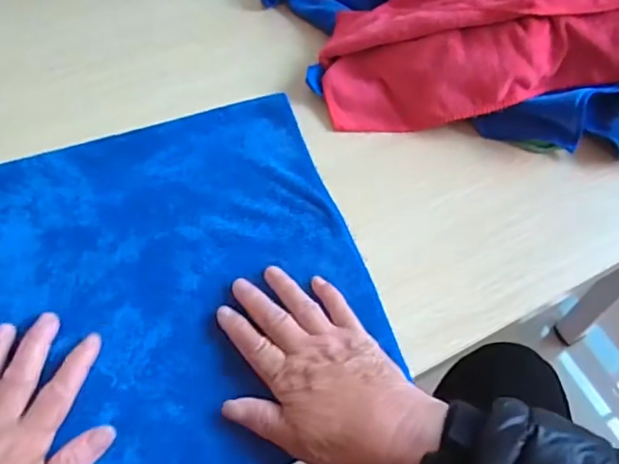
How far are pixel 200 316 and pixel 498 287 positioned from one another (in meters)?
0.23

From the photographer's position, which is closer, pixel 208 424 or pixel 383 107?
pixel 208 424

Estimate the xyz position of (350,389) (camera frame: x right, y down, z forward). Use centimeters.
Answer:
(2.7, 9.8, 33.6)

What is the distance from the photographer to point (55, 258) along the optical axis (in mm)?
437

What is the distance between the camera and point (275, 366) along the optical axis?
36.3cm

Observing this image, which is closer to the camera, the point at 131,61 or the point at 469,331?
the point at 469,331

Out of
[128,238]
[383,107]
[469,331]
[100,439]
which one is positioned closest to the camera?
[100,439]

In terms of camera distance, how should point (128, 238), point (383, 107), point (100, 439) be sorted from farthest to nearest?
1. point (383, 107)
2. point (128, 238)
3. point (100, 439)

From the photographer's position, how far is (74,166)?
1.584ft

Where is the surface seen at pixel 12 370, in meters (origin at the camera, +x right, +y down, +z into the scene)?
(-0.189, 0.090, 0.376)

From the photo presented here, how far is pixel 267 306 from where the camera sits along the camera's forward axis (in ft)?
1.28

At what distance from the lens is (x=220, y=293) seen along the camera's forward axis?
0.41 meters

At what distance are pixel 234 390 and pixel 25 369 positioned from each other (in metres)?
0.14

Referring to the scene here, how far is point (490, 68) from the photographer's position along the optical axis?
464 millimetres

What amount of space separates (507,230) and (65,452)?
0.35m

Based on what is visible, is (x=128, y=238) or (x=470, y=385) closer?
(x=128, y=238)

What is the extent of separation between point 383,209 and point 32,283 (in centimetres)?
27.5

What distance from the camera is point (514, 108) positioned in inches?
18.71

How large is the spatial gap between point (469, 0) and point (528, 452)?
40.6cm

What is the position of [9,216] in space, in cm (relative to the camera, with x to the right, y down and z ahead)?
(-23.6, -1.3, 46.3)

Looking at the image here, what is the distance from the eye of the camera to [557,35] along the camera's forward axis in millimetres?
464

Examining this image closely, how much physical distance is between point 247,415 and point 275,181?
201 millimetres

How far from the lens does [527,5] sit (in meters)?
0.46
